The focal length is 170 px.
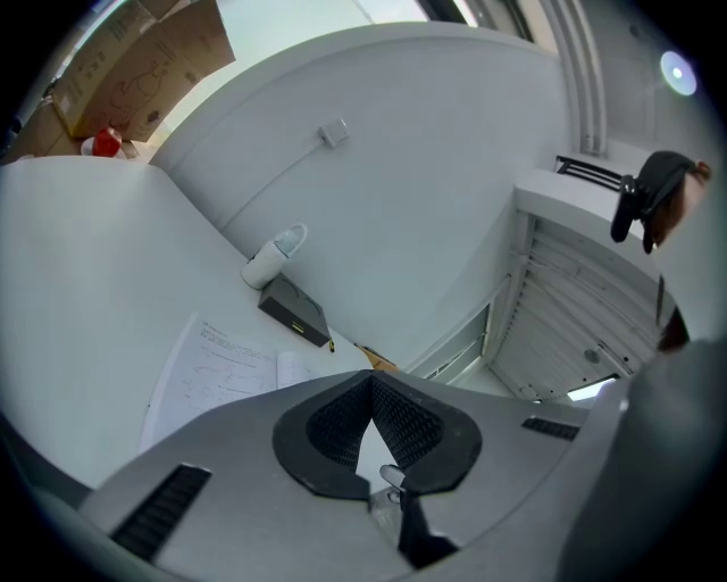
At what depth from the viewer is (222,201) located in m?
0.433

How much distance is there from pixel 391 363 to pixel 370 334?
0.546 metres

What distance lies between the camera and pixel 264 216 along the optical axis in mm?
525

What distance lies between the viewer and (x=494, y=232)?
1.134m

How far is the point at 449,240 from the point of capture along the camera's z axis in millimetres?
962

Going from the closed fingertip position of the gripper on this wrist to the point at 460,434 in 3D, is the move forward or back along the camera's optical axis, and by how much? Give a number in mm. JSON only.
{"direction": "back", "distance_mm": 69}

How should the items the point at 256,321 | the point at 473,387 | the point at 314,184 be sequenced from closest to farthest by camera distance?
the point at 256,321
the point at 314,184
the point at 473,387

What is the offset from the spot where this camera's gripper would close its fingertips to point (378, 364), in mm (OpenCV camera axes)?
(84, 523, 1148)

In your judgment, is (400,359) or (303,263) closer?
(303,263)

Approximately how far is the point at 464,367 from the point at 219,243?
526.1 cm

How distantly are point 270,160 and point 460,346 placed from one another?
344.4cm

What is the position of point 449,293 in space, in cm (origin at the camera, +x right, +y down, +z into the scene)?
(65.6, 3.3, 128.9)

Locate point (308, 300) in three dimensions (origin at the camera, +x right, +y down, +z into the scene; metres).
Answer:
(-0.209, 0.039, 0.594)

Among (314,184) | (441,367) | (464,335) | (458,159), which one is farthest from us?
(441,367)

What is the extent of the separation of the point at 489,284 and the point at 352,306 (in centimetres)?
151.8

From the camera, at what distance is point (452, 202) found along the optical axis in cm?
81.8

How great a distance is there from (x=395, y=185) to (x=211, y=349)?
0.786 meters

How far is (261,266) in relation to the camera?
1.324 ft

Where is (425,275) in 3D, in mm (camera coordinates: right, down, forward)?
(368, -89, 1042)

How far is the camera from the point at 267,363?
29.1 centimetres

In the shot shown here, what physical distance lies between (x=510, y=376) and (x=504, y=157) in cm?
523.4

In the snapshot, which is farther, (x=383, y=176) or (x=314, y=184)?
(x=383, y=176)

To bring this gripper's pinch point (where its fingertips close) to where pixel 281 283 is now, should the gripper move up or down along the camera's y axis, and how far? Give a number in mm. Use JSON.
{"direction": "up", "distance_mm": 72}

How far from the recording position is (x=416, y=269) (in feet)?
3.213

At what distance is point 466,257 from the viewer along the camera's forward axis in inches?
44.59

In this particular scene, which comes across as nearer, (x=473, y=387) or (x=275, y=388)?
(x=275, y=388)

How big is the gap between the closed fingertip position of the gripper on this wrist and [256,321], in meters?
0.350
